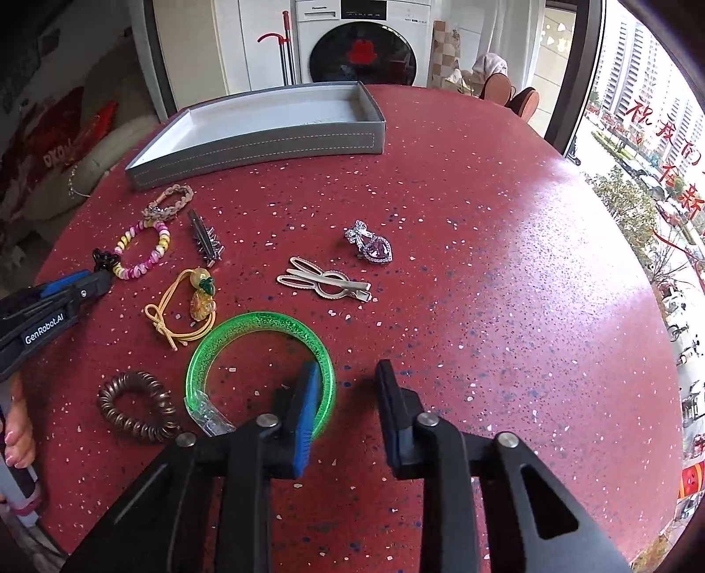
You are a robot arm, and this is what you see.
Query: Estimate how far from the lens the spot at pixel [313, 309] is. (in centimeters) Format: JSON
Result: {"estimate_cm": 15.1}
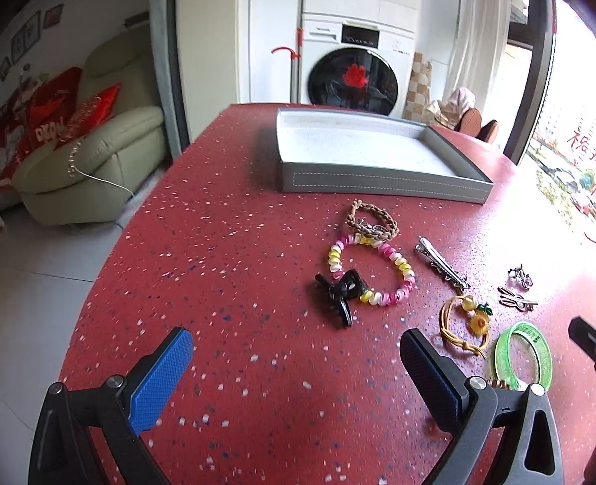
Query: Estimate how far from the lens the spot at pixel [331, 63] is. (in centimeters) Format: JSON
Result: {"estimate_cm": 102.9}
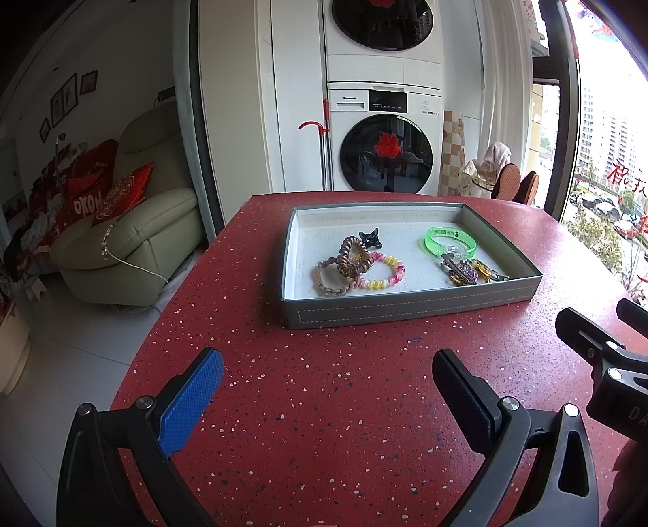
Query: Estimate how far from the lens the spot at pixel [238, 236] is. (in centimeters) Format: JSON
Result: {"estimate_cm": 38.8}
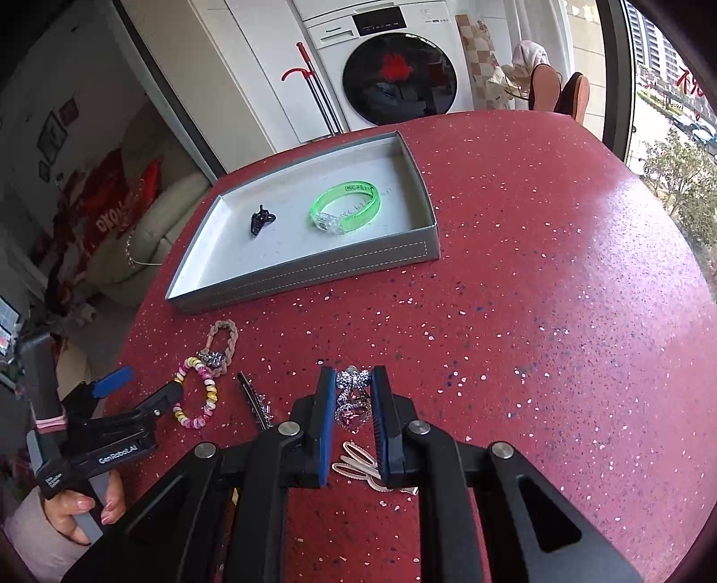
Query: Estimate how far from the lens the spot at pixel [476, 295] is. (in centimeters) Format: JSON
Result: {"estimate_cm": 19.0}
